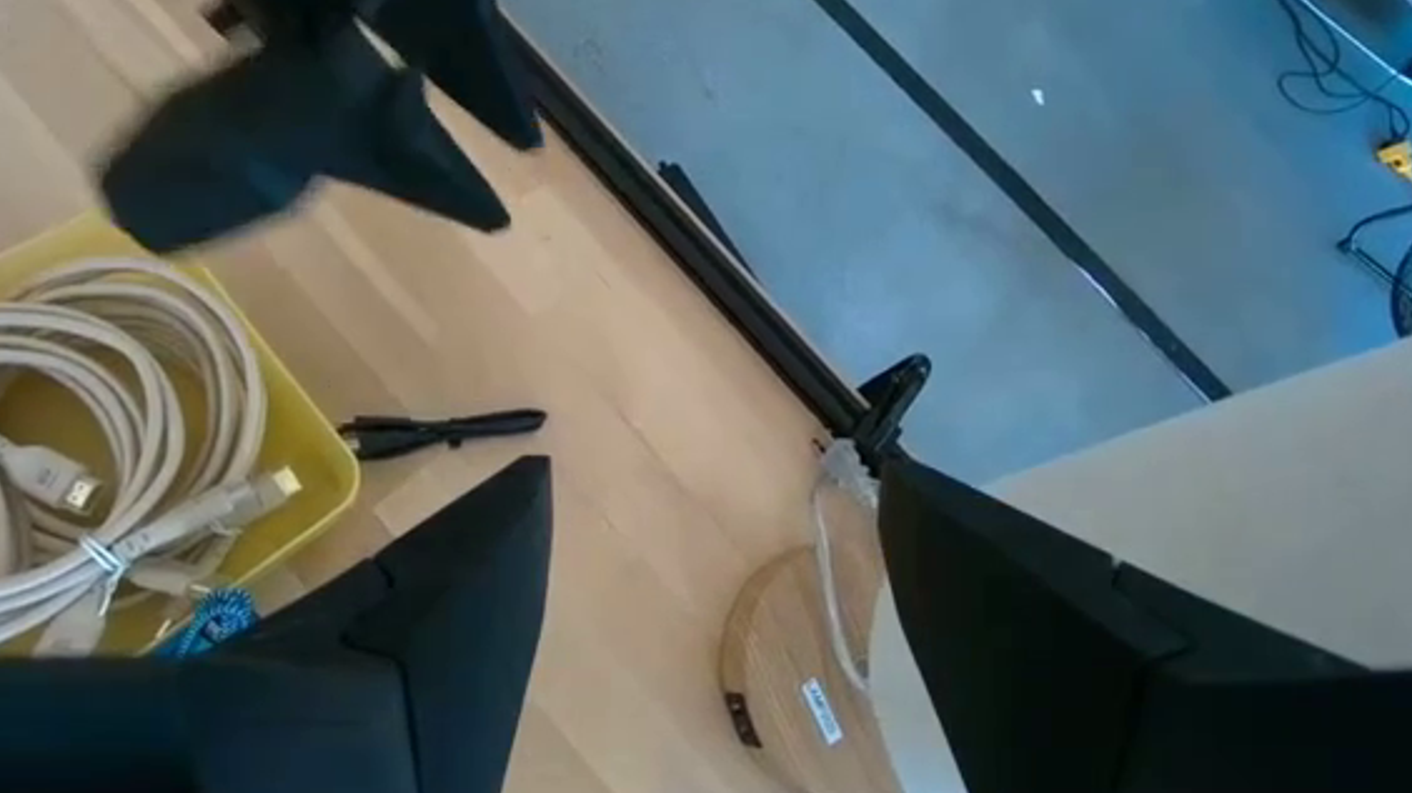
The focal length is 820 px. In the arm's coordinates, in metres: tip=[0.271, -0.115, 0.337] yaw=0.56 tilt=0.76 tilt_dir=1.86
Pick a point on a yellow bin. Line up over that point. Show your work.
Yellow bin: pixel (41, 416)
Going straight down, the gripper lands at: (498, 619)
Error right in the image ~ -0.233 m
Error up in the image ~ 0.090 m
Image right, in the arm's axes = (cos(yaw), sin(yaw)) = (cos(0.56), sin(0.56)) = (0.847, 0.531)
Image up, in the arm's axes = (-sin(yaw), cos(yaw)) = (-0.531, 0.847)
Move = error right * image right + error up * image up = -0.233 * (0.847, 0.531) + 0.090 * (-0.531, 0.847) = (-0.245, -0.047) m
Goal = tip + move = (0.271, -0.115) + (-0.245, -0.047) = (0.026, -0.162) m
Distance to move = sqrt((-0.245)**2 + (-0.047)**2) = 0.249 m
Lined up already (within 0.02 m)? 0.249 >= 0.02, so no
